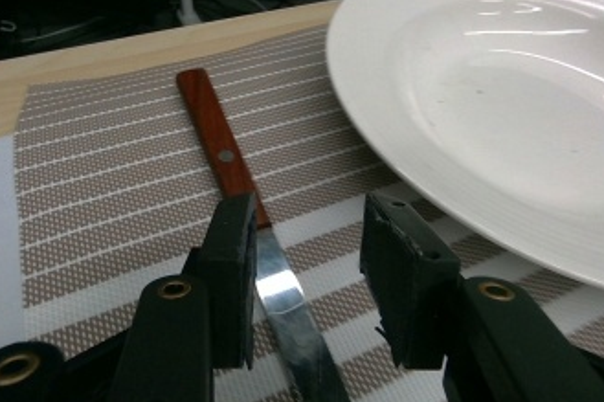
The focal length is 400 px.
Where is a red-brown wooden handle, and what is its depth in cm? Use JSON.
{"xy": [201, 100], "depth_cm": 18.4}
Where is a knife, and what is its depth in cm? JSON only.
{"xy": [305, 357], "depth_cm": 12.7}
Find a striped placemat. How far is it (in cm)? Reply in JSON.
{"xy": [116, 189], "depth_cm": 16.4}
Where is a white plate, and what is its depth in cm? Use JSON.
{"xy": [498, 74], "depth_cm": 20.6}
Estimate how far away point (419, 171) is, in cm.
13.2
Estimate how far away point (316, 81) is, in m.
0.208
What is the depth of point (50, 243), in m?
0.149
